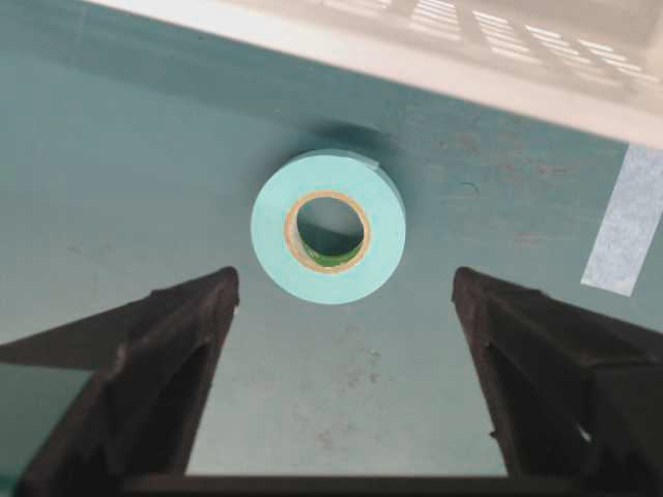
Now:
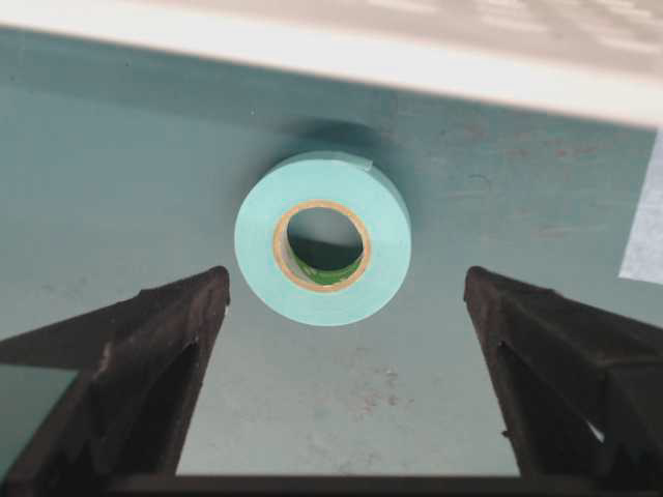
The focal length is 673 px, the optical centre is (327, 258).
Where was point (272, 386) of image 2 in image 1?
[268, 356]
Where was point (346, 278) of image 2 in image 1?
[346, 262]
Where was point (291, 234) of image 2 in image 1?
[301, 220]
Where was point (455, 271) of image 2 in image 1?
[442, 267]
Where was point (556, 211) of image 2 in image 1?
[533, 221]
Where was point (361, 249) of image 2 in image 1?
[361, 237]
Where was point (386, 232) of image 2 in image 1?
[385, 225]
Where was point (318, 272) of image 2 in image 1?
[321, 256]
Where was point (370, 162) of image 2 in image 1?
[377, 162]
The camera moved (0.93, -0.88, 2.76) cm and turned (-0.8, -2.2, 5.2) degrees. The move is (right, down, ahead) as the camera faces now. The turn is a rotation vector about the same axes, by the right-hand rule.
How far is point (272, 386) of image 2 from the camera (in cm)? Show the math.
Match in image 1: (268, 356)
Lens distortion: small
With the camera's turn undone = (268, 356) rotated by (0.8, 2.2, -5.2) degrees = (303, 350)
Disparity in y = 350 - 386 = -36 px
Pixels from centre = 350 - 258 = 92 px
Depth = (focal length · move down - pixels from centre · move ahead) / disparity = (673 · (-0.88) - 92 · 2.76) / (-36) = (-592.24 - 253.92) / (-36) = -846.16 / (-36) = 23.5 cm
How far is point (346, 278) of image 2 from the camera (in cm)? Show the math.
Match in image 1: (346, 262)
Lens distortion: small
With the camera's turn undone = (346, 262) rotated by (0.8, 2.2, -5.2) degrees = (372, 250)
Disparity in y = 250 - 278 = -28 px
Pixels from centre = 250 - 258 = -8 px
Depth = (focal length · move down - pixels from centre · move ahead) / disparity = (673 · (-0.88) - (-8) · 2.76) / (-28) = (-592.24 - (-22.08)) / (-28) = -570.16 / (-28) = 20.4 cm
